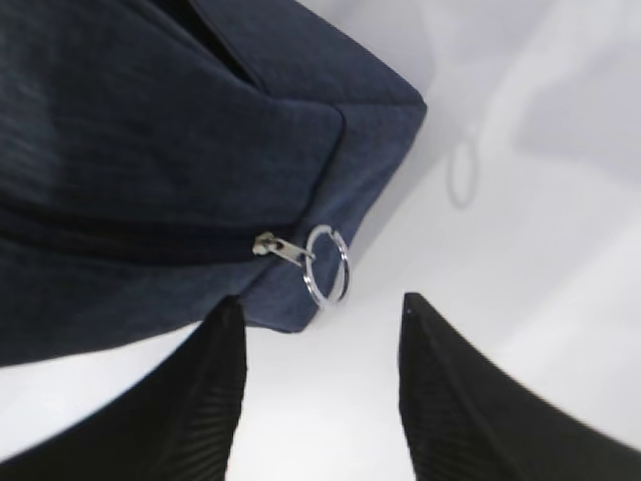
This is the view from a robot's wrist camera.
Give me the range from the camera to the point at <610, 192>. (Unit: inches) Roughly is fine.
9 inches
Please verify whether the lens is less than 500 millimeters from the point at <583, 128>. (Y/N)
Y
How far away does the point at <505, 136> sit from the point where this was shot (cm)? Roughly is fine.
24 centimeters
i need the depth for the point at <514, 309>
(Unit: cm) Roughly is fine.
22 centimeters
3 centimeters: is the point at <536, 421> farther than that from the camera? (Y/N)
Y
